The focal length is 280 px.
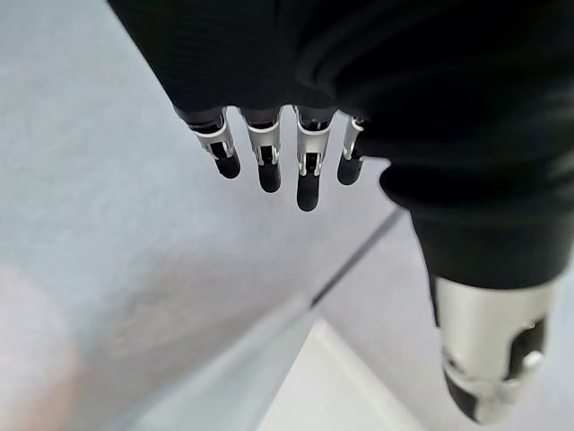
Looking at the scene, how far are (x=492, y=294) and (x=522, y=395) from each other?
0.329 meters

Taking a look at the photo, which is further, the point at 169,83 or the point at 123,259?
the point at 123,259

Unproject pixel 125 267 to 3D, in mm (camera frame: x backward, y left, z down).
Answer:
(-350, 210, 44)

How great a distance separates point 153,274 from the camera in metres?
0.345

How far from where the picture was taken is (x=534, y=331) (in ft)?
0.272

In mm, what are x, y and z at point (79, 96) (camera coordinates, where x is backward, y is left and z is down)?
(-397, 303, -191)

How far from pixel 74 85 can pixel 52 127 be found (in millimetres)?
67

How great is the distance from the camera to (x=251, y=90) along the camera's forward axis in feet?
0.261

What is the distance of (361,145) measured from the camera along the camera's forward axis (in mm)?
61

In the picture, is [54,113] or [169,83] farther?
[54,113]

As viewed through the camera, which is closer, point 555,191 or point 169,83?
point 555,191

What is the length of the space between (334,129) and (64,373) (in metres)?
0.441

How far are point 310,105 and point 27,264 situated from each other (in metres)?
0.458

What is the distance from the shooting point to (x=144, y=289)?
0.343 metres

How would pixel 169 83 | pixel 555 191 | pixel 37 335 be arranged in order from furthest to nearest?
pixel 37 335 > pixel 169 83 > pixel 555 191

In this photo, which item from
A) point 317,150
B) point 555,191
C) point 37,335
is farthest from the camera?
point 37,335

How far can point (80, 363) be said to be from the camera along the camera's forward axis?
0.334 metres

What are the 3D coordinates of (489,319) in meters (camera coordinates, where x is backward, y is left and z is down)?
(-0.067, -0.047, 0.021)

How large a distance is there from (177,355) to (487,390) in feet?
1.022

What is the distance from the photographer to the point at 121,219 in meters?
0.361

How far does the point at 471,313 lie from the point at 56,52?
59.7 centimetres

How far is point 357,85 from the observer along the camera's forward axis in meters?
0.050

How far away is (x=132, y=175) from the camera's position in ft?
1.212
